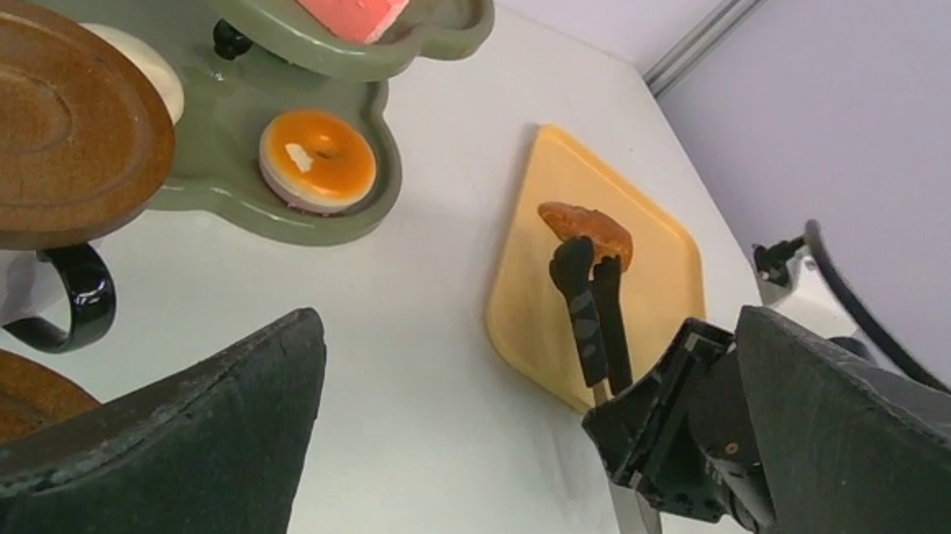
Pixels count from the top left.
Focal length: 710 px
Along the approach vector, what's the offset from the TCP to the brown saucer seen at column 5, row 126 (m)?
Roughly 0.100m.
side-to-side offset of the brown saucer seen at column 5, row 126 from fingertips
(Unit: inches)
Probably 7.1in left.
